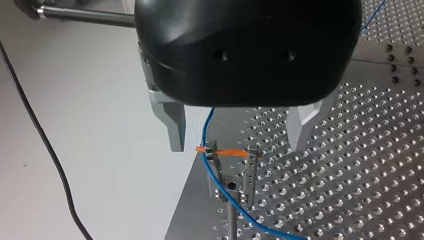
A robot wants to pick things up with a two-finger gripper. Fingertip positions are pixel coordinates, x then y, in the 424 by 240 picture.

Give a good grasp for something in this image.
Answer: [[218, 211], [245, 146]]

